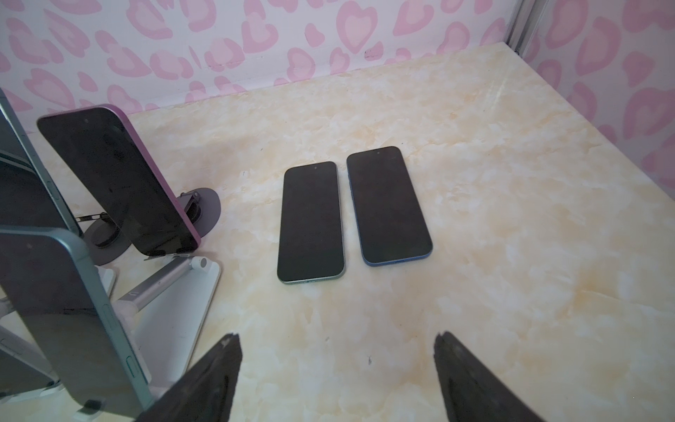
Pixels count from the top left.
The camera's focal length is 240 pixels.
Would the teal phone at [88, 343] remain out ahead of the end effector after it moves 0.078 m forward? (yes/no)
no
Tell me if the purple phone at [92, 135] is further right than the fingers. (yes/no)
no
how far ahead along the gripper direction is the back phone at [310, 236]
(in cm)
15.8 cm
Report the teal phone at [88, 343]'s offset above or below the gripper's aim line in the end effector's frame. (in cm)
5.3 cm down
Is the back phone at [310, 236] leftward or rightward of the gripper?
left
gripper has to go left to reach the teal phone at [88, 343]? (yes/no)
yes
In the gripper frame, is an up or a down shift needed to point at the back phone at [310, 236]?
down
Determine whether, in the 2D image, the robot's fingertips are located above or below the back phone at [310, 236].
below
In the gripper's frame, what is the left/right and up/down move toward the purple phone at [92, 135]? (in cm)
19.6 cm to the left, then 5.3 cm up
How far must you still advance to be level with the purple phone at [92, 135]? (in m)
0.139 m
